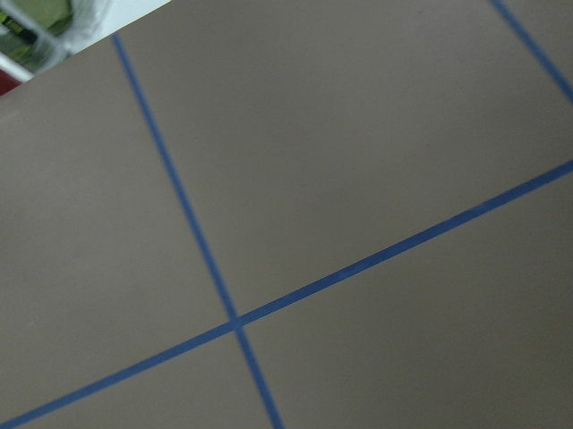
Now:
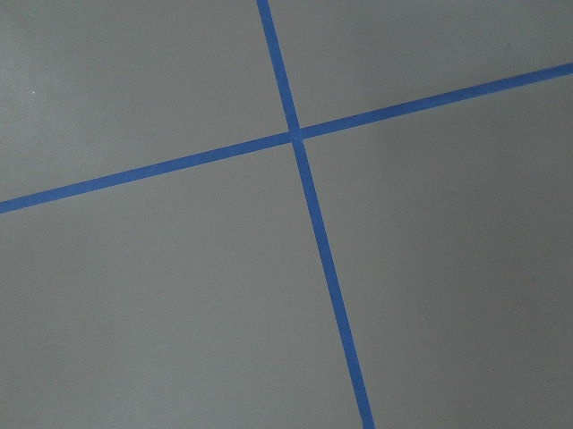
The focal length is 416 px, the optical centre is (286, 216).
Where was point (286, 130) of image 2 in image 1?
[227, 320]
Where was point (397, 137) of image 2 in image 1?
[321, 310]
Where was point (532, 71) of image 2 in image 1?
[431, 227]
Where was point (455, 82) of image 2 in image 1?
[363, 251]
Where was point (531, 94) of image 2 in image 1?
[435, 248]
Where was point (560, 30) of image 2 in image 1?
[450, 184]
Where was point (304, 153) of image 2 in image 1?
[244, 338]
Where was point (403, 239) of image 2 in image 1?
[344, 407]
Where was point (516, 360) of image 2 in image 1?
out of view
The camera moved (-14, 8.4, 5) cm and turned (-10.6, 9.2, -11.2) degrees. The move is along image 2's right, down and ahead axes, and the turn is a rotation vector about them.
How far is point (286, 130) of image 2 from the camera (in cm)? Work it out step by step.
Match in image 1: (227, 320)
Lens distortion: small
Without the rotation = (227, 320) rotated by (10.6, -9.2, 11.2) degrees = (147, 224)
Disparity in x = 147 - 286 = -139 px
Pixels from centre = 147 - 286 = -139 px
Depth = (focal length * move right - pixels from centre * move ahead) / disparity = (416 * (-14) - (-139) * 5) / (-139) = (-5824 - (-695)) / (-139) = -5129 / (-139) = 36.9 cm
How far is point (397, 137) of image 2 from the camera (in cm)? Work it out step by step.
Match in image 1: (321, 310)
Lens distortion: small
Without the rotation = (321, 310) rotated by (10.6, -9.2, 11.2) degrees = (243, 230)
Disparity in x = 243 - 397 = -154 px
Pixels from centre = 243 - 286 = -43 px
Depth = (focal length * move right - pixels from centre * move ahead) / disparity = (416 * (-14) - (-43) * 5) / (-154) = (-5824 - (-215)) / (-154) = -5609 / (-154) = 36.4 cm
